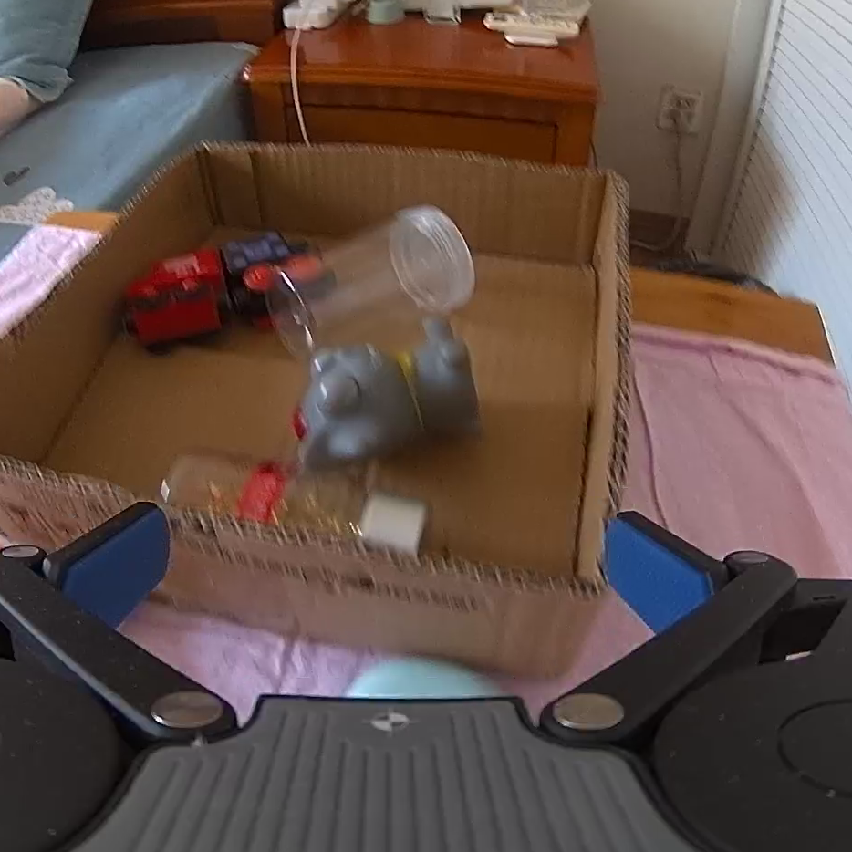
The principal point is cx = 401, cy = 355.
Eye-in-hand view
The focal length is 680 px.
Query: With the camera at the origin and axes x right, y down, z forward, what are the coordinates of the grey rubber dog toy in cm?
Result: (-0.7, 1.7, 24.9)
